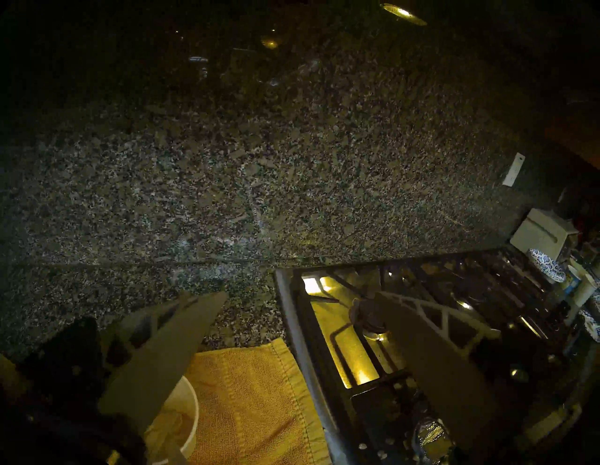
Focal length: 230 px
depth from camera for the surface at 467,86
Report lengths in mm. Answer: 404 mm.
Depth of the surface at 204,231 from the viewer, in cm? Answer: 41 cm.
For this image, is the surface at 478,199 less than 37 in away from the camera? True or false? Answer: True.
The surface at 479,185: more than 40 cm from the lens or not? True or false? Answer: True.
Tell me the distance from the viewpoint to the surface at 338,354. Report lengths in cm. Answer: 32 cm.
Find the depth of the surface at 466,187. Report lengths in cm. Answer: 58 cm.
